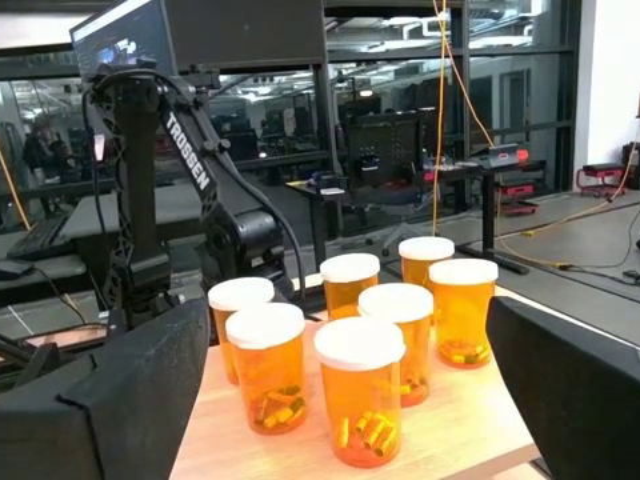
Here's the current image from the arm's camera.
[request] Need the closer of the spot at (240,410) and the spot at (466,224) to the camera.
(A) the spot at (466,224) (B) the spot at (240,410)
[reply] B
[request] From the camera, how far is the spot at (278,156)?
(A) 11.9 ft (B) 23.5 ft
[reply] A
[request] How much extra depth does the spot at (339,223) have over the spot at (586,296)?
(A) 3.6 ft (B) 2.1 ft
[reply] A
